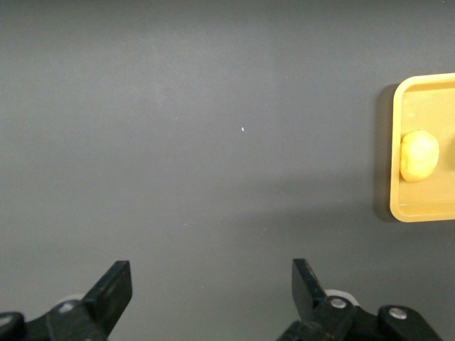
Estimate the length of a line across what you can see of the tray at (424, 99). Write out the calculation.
Actual span ≈ 26.3 cm
Opposite edges: (422, 76), (422, 220)
Span in pixels = 220 − 76 = 144 px
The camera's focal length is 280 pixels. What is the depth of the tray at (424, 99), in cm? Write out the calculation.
Depth = focal length × actual span / span in pixels = 280 × 26.3 / 144 = 51.1 cm
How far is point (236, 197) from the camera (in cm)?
54.1
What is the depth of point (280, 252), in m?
0.56
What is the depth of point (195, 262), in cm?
57.0
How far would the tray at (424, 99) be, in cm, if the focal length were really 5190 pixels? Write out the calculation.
Depth = focal length × actual span / span in pixels = 5190 × 26.3 / 144 = 947.9 cm
